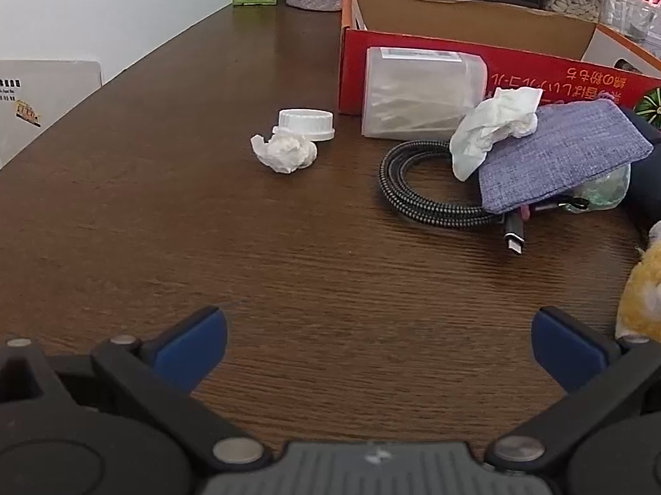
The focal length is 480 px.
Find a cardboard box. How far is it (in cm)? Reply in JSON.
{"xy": [421, 21], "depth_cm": 55.2}
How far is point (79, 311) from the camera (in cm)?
18.8
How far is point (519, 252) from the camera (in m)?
0.240
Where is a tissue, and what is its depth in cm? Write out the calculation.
Location: (507, 114)
Edges: (451, 155), (541, 91)
Span in pixels = √((541 - 451)² + (155 - 91)²) = 110 px
True span ≈ 7.1 cm
Depth = focal length × true span / span in pixels = 480 × 7.1 / 110 = 31.0 cm
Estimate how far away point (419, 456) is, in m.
0.058
